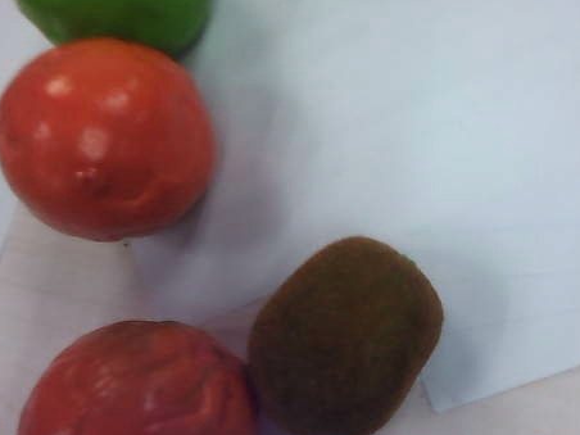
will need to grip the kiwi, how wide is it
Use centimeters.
7cm
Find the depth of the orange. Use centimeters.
17cm
